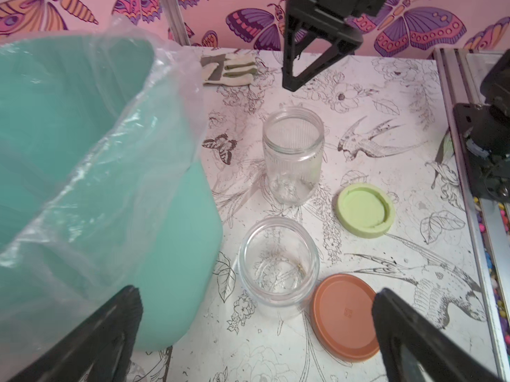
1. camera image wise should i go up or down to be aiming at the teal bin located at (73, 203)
Shift up.
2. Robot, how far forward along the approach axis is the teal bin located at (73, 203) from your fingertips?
The teal bin located at (73, 203) is 0.022 meters ahead.
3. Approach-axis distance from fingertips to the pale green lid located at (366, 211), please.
Approximately 0.226 meters.
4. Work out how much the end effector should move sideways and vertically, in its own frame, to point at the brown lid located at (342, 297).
In the end effector's frame, pointing the fingers straight at the brown lid located at (342, 297) calls for a shift of 0.101 meters to the right and 0.169 meters down.
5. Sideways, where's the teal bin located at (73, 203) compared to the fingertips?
About 0.079 meters to the left.
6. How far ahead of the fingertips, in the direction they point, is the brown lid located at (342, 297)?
0.123 meters along the approach axis.
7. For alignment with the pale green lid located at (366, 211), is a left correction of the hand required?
no
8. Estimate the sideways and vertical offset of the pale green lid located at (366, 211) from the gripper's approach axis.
To center the pale green lid located at (366, 211) on the tool axis, the gripper moves 0.162 meters to the right and 0.128 meters down.
